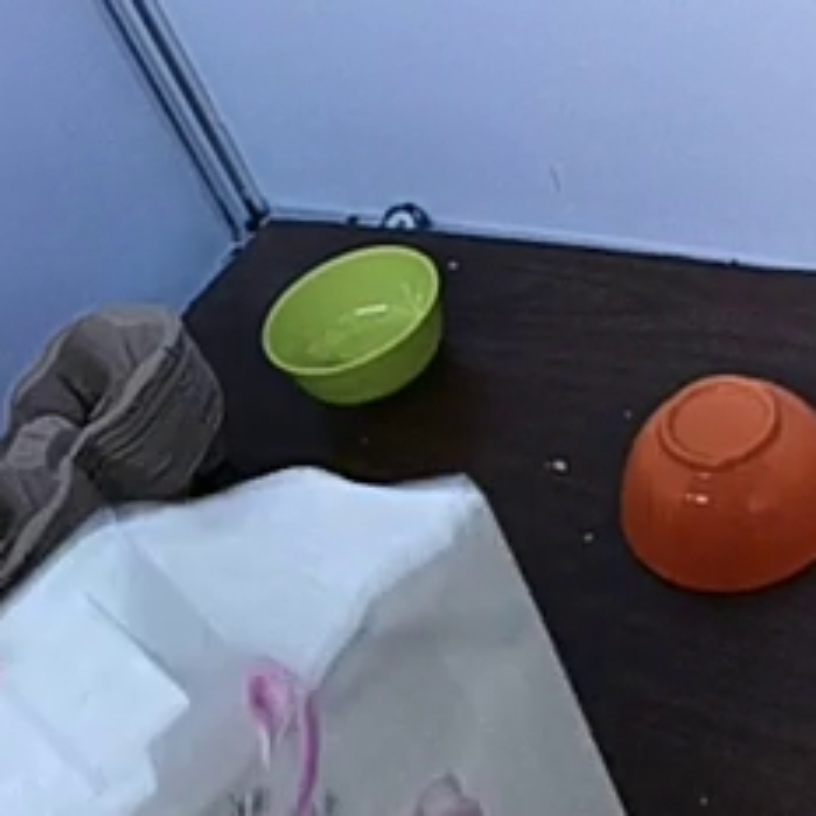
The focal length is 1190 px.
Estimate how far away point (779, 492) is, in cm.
51.9
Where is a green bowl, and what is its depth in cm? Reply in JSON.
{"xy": [362, 306], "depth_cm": 75.3}
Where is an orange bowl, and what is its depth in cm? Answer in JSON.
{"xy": [737, 478], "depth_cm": 52.0}
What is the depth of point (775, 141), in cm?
62.8
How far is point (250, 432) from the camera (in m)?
0.751
